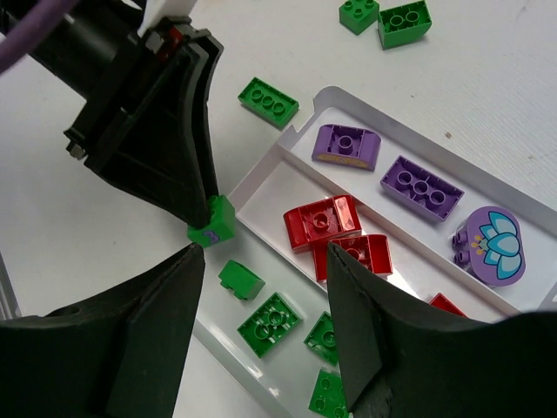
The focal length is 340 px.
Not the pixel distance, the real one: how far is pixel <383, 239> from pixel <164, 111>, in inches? 7.6 in
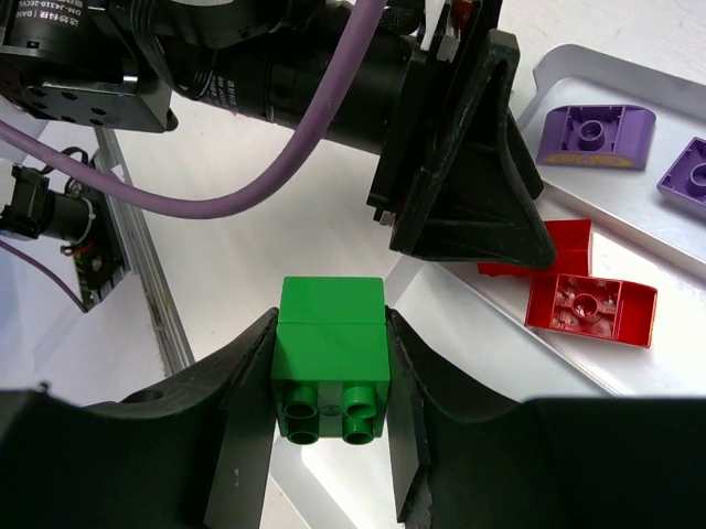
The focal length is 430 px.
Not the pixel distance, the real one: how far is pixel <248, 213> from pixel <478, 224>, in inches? 11.6 in
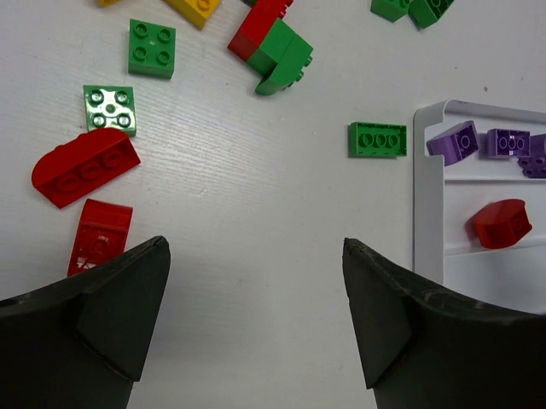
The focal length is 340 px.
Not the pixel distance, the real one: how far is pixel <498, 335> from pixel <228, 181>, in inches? 9.7 in
